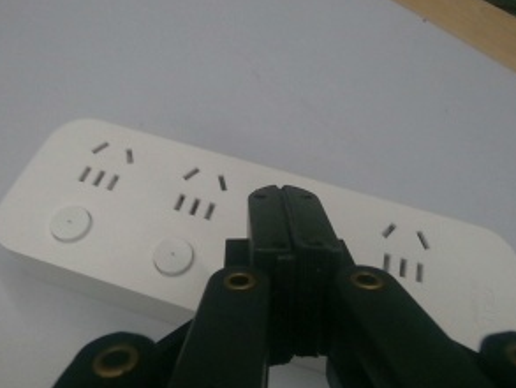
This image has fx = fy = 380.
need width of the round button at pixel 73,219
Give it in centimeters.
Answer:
1.5 cm
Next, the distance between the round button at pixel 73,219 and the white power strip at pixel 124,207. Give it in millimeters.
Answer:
19 mm
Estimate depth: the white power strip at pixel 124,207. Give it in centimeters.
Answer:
15.2 cm
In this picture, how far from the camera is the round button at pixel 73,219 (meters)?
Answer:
0.147 m
